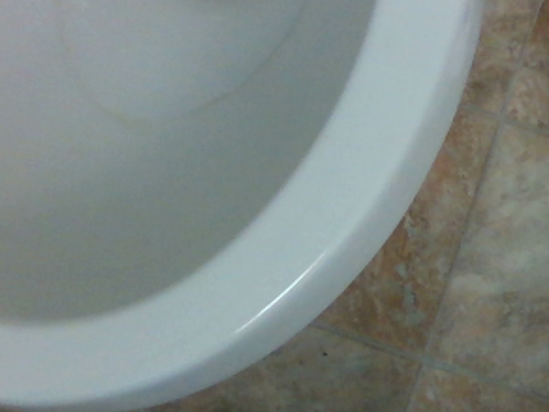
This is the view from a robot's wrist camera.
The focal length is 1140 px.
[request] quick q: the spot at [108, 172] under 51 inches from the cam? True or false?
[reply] True.
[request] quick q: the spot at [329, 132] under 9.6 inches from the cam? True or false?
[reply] False.
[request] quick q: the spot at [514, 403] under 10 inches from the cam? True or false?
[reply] False.
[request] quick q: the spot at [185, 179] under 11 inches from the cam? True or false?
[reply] False.
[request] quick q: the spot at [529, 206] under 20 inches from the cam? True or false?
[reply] False.
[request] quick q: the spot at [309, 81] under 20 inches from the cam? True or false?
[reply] False.
